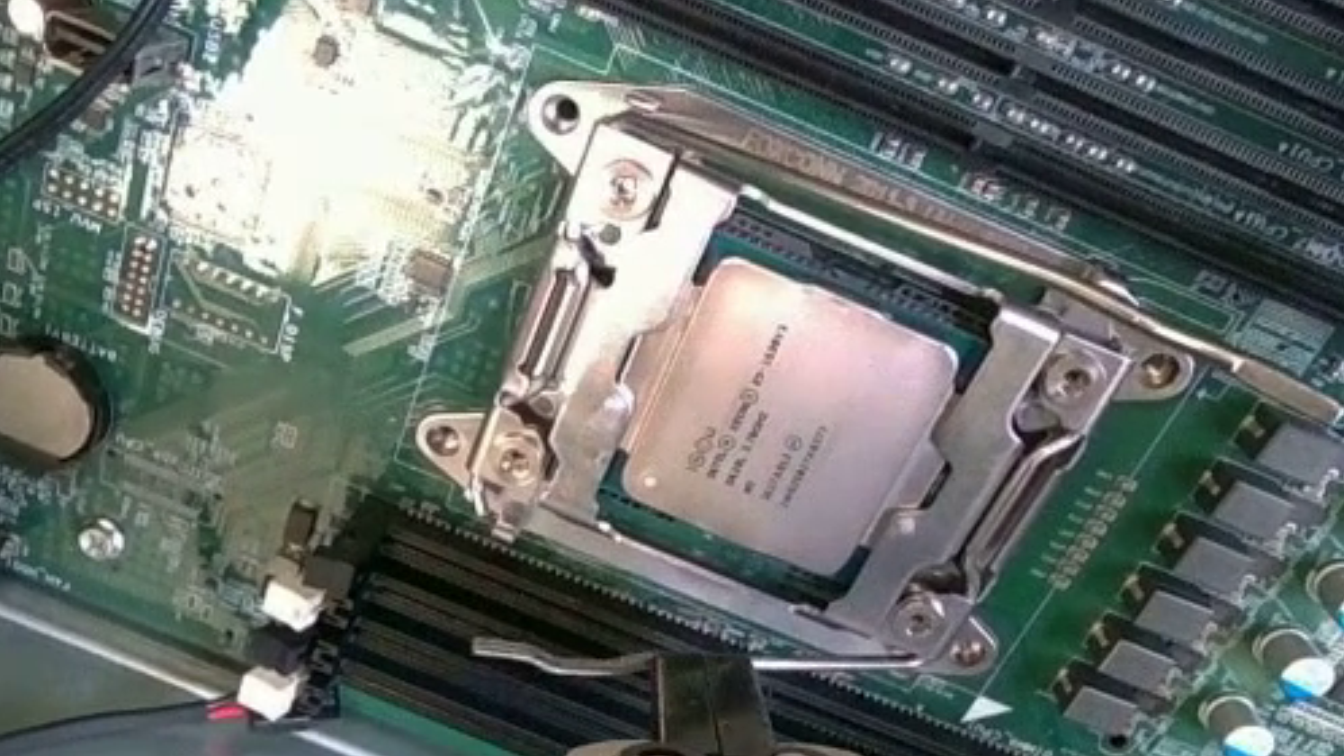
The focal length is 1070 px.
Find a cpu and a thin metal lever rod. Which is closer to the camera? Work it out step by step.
Cpu: pixel (789, 425), depth ≈ 15.5 cm
Thin metal lever rod: pixel (562, 665), depth ≈ 18.2 cm
Compare the depths: 15.5 < 18.2
Closer: cpu
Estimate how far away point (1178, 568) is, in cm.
15.8
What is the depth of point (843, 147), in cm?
14.5
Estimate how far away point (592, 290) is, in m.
0.153
